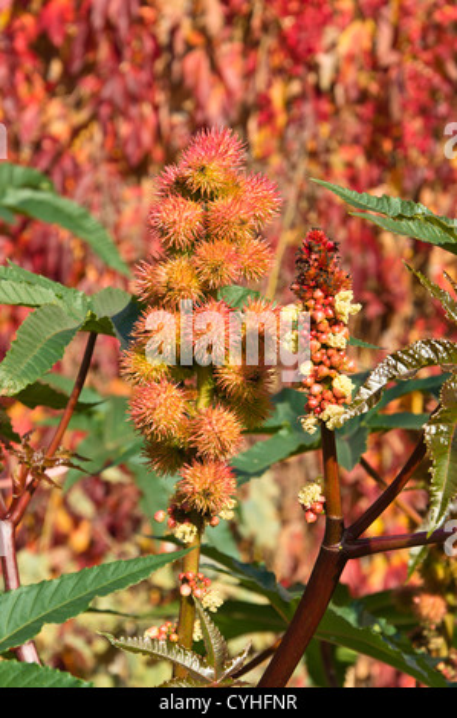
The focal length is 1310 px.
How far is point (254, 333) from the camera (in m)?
0.819
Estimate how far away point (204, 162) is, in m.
0.853
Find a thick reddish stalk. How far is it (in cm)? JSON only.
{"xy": [317, 579], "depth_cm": 78.5}
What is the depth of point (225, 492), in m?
0.818
